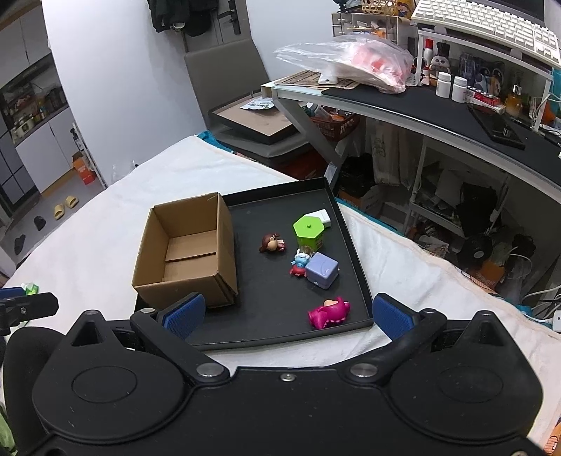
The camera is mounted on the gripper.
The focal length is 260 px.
In this image, the depth of the surface at (189, 116) is roughly 174 centimeters.
The distance from the camera to the surface at (221, 50) comes out to 93 centimeters.
A string stretched from the surface at (189, 116) to the surface at (221, 50) would measure 92 centimeters.
In camera coordinates, the surface at (294, 186) has a depth of 59 centimeters.
